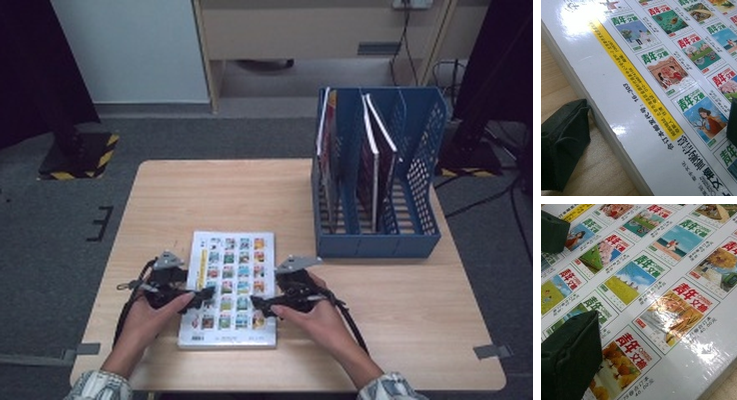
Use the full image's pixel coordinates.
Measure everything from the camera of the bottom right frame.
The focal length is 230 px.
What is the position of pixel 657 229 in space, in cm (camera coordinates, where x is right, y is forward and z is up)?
(1.2, 14.2, 4.5)

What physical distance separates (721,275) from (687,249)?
2.7 cm

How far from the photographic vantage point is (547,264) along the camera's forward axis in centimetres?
15.6

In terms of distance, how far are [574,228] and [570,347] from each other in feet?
0.403

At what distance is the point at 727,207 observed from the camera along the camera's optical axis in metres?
0.133

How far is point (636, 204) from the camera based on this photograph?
0.537 ft

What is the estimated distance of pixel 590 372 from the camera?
81 mm

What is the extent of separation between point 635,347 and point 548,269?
0.086m

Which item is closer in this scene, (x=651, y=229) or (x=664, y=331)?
(x=664, y=331)

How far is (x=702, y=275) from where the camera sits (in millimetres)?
112

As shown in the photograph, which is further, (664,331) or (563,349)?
(664,331)

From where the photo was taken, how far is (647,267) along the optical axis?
0.417 feet

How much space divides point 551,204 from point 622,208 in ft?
0.212

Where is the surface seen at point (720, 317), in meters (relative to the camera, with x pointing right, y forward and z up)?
(0.033, 0.089, -0.006)

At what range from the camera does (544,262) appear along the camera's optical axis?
0.159 metres

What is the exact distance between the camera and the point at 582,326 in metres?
0.079
